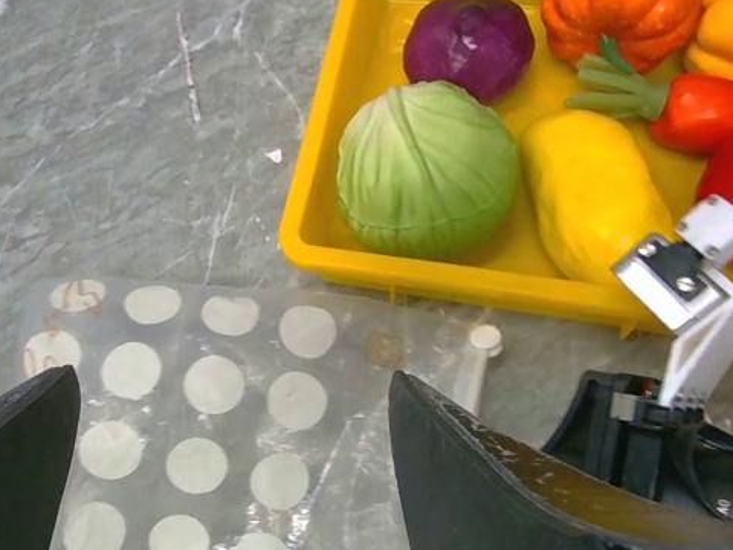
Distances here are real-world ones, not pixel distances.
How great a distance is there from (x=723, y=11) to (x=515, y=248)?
0.17 metres

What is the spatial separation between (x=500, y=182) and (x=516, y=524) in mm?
292

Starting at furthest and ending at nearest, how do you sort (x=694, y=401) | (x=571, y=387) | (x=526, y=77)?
(x=526, y=77), (x=571, y=387), (x=694, y=401)

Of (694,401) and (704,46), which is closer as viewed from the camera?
(694,401)

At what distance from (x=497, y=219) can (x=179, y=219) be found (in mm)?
205

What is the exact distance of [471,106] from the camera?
0.36m

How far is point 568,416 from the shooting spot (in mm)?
275

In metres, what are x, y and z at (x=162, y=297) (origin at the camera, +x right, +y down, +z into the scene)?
(-0.132, 0.014, 0.412)

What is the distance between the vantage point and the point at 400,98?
35.7cm

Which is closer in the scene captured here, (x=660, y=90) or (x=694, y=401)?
(x=694, y=401)

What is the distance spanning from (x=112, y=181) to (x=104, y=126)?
49mm

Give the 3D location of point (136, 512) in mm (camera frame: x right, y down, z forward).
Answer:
(-133, 138, 361)

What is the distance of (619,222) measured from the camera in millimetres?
353

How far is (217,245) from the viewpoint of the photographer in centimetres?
42.4

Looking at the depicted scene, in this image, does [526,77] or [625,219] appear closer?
[625,219]

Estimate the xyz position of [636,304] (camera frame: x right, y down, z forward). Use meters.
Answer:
(0.125, 0.015, 0.332)

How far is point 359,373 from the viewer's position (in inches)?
15.25

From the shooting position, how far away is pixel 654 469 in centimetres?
24.3

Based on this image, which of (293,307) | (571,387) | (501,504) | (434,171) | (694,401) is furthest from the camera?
(293,307)

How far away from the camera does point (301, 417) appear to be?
1.243 ft

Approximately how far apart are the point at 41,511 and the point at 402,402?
0.07 metres

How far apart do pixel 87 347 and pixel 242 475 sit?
0.13m

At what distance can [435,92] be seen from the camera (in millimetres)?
358
